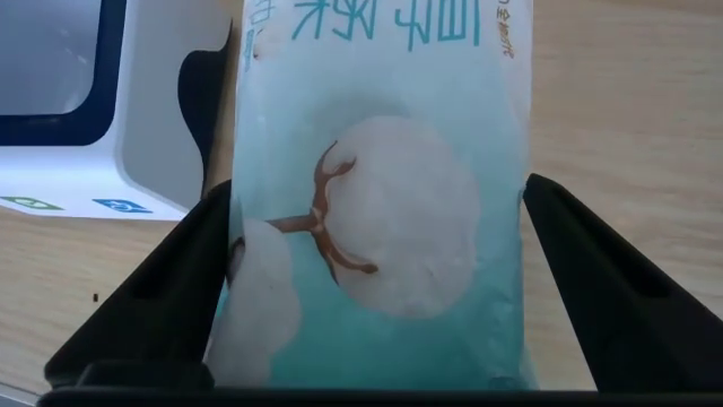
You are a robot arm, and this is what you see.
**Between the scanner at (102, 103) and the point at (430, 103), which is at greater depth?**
scanner at (102, 103)

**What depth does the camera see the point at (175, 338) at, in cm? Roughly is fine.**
8

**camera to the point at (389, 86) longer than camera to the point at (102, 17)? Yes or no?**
No.

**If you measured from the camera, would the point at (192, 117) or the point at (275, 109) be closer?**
point at (275, 109)

